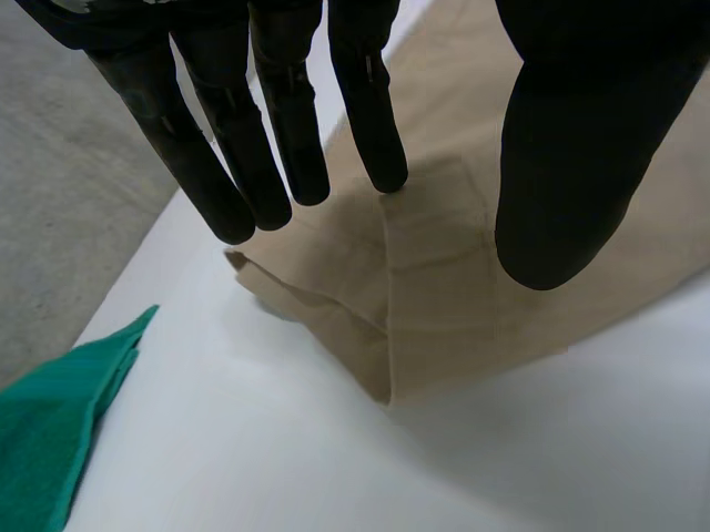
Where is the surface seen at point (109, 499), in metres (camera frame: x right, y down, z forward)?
(-0.146, 0.136, 0.256)

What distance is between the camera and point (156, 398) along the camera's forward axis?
0.286 meters

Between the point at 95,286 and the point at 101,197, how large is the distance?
0.340 feet

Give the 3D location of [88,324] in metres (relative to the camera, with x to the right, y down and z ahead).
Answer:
(-0.310, 0.063, 0.501)

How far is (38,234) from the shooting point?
46.3 centimetres

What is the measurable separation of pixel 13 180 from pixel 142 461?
359 millimetres

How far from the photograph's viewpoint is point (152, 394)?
0.292 meters

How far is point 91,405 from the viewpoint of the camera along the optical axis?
1.027 feet

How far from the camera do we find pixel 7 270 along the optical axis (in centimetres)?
44.7

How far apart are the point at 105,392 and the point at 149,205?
28.6 centimetres

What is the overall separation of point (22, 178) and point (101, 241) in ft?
0.319

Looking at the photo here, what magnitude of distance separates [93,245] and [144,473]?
0.344 m

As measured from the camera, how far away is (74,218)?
48.5 centimetres

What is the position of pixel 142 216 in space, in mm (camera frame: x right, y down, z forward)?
(-264, -66, 537)

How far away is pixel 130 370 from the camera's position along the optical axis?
0.332 m

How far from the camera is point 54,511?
273 mm

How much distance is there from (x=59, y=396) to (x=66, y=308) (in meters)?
0.198

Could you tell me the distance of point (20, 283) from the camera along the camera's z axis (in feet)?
1.494
